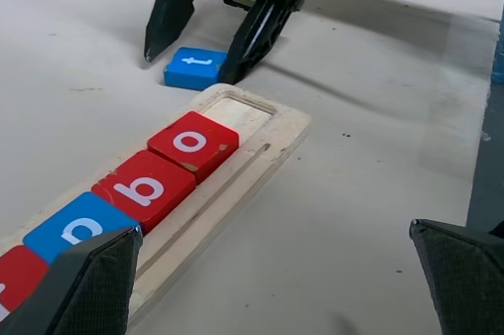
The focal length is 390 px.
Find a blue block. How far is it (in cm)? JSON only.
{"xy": [87, 215], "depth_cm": 14.2}
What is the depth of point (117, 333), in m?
0.085
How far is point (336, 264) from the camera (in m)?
0.141
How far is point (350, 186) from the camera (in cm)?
16.9
